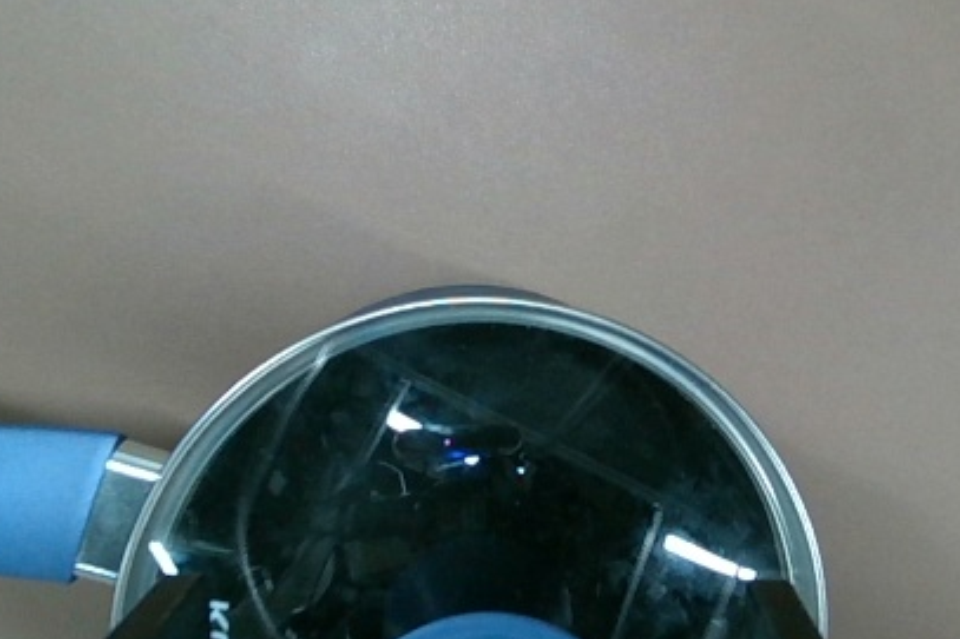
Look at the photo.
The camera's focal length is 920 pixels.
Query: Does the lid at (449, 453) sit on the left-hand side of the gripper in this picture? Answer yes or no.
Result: yes
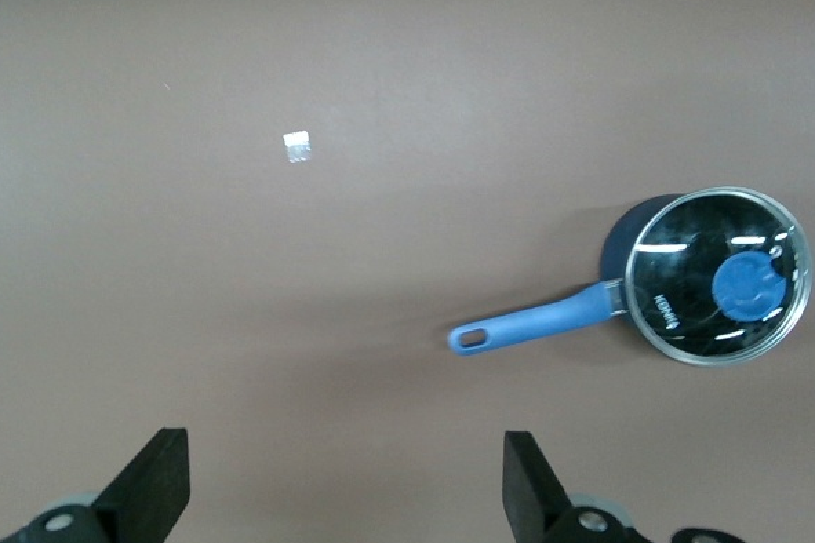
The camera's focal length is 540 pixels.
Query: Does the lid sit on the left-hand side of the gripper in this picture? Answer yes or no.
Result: no
